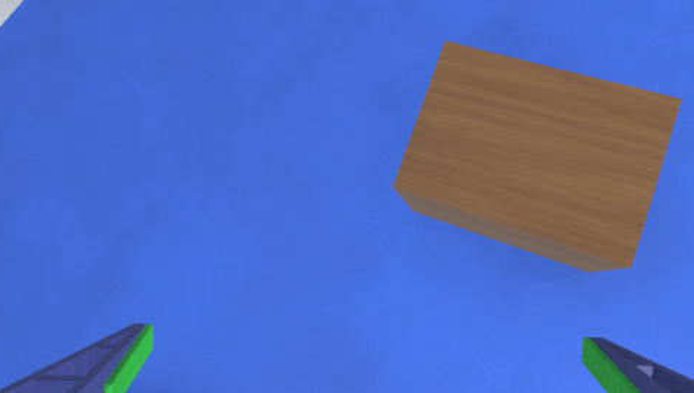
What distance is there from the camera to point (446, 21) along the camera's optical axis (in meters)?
0.200

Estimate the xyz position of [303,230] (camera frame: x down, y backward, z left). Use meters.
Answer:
(0.011, -0.200, 0.016)

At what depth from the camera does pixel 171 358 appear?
20.3 cm

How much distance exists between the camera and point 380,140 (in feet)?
0.651

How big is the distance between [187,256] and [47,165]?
74 millimetres

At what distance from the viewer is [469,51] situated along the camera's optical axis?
14.5 centimetres

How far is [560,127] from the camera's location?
0.452 feet

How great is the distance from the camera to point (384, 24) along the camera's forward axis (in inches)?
8.05

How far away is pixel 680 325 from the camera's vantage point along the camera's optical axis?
6.78 inches

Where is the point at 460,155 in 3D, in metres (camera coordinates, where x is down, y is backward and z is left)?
(-0.010, -0.142, -0.028)

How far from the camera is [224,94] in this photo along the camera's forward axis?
21.4 centimetres
